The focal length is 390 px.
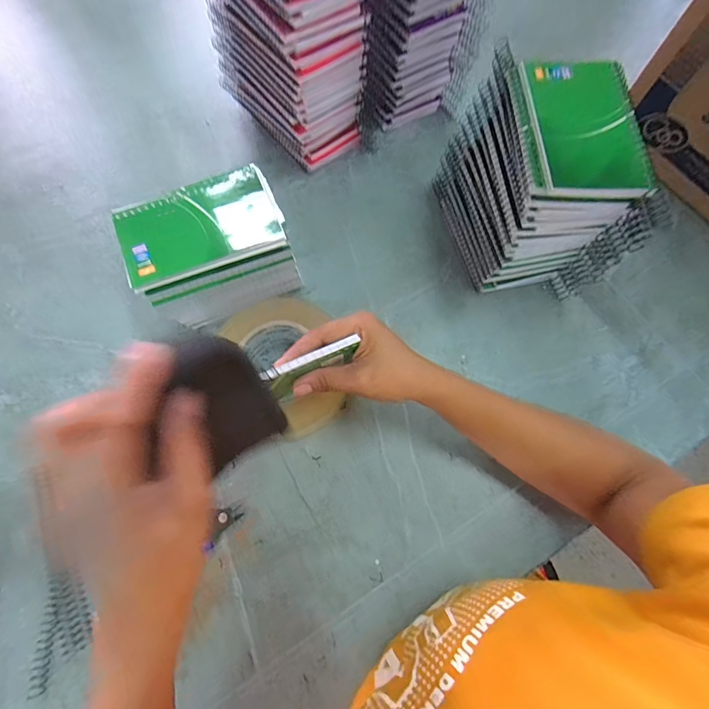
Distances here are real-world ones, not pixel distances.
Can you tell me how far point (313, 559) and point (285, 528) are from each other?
0.037 metres

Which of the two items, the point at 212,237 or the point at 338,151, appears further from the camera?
the point at 338,151

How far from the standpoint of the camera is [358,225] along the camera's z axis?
484 millimetres

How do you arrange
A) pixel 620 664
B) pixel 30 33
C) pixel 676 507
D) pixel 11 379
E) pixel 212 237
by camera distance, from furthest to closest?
pixel 30 33, pixel 11 379, pixel 212 237, pixel 676 507, pixel 620 664

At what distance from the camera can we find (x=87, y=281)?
444 millimetres

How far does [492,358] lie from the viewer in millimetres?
420

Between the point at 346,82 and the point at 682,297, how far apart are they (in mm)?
447

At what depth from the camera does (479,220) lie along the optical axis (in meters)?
0.404

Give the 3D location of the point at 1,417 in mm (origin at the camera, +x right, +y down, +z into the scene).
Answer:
(-351, 63, 391)

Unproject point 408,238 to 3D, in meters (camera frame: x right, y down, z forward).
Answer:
(0.065, -0.142, 0.480)

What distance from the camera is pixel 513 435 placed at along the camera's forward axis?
0.325 metres

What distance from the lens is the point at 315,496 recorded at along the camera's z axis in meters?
0.373

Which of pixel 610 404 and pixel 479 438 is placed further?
pixel 610 404

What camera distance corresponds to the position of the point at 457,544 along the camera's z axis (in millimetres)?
363

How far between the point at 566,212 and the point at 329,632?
0.401m

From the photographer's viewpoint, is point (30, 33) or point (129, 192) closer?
point (129, 192)

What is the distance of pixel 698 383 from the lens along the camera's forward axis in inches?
16.36

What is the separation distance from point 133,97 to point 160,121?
2.92 inches

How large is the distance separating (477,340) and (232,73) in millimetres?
434

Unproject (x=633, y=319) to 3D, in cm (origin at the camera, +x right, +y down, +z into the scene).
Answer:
(31.2, -3.9, 44.0)

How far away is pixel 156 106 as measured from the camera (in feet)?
1.814

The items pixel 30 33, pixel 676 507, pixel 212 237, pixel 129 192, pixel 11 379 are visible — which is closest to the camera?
pixel 676 507

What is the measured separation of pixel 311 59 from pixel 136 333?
330mm
